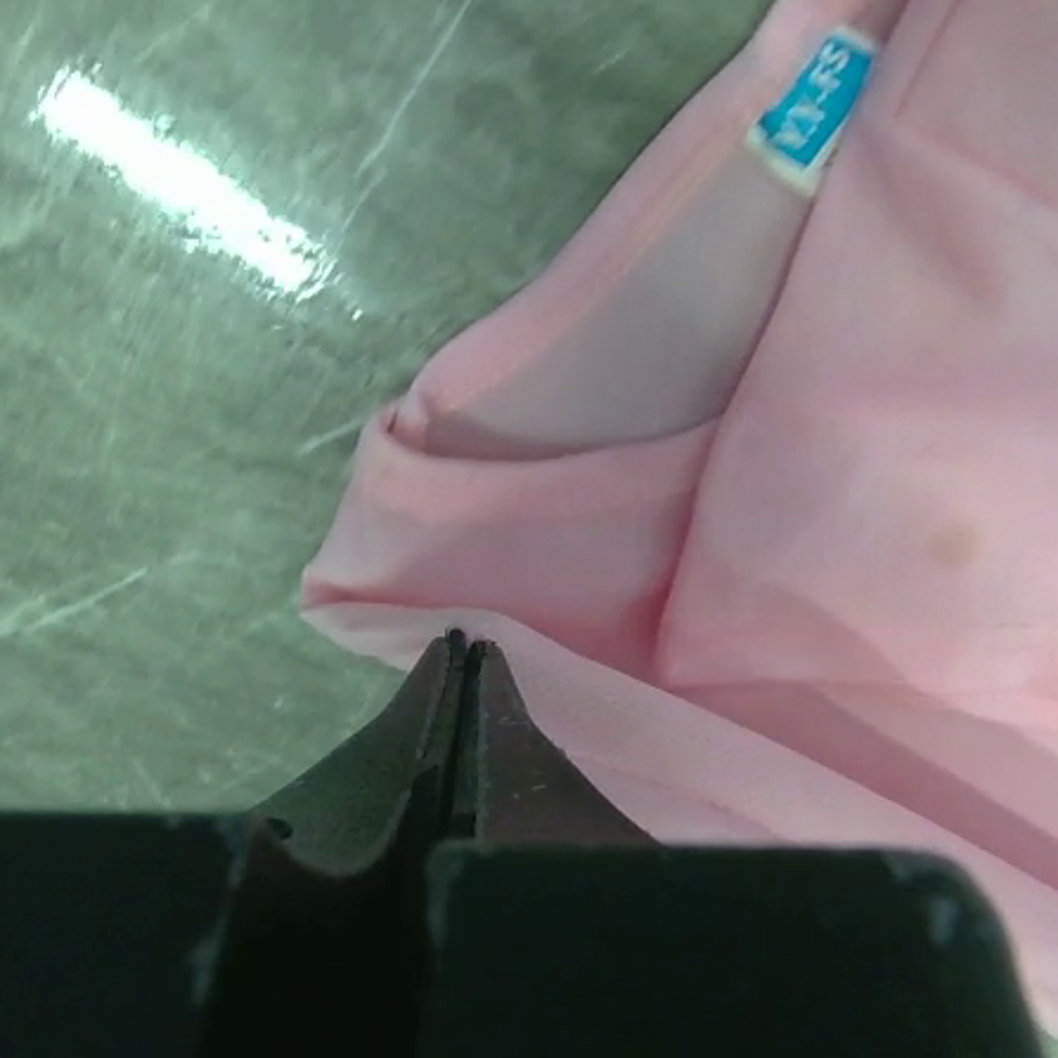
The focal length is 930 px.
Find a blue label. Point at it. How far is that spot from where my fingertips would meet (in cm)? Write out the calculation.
Where the fingertips would meet: at (470, 663), depth ≈ 14.9 cm
Blue label: at (798, 131), depth ≈ 16.4 cm
Forward = object depth − fingertip depth = 16.4 − 14.9 = 1.5 cm
Right of the fingertips ≈ 5.8 cm
Down from the fingertips ≈ -9.3 cm
Total distance = √(forward² + right² + down²) = √(1.5² + 5.8² + (-9.3)²) = 11.1 cm
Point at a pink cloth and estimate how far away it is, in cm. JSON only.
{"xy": [846, 505], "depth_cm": 19.9}
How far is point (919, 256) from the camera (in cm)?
17.3
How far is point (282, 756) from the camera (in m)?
0.244
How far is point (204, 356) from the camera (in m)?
0.185
